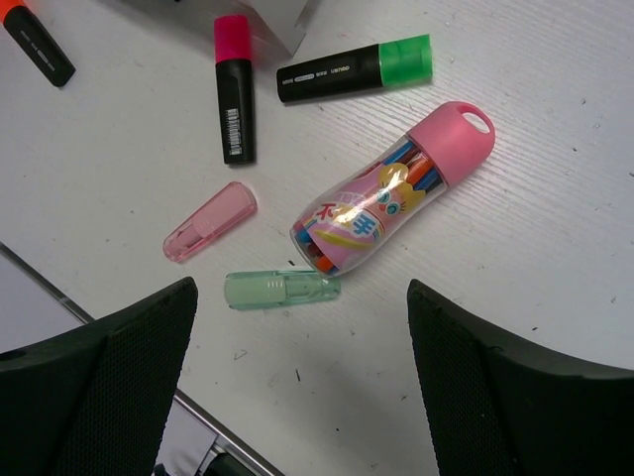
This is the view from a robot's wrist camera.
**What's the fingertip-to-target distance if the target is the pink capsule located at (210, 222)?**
162 millimeters

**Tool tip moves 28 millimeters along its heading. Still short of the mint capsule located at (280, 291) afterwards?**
yes

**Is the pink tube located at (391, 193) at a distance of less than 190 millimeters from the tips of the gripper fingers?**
yes

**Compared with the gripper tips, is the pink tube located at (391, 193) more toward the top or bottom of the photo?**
top

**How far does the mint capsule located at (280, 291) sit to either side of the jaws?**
20 millimeters to the left

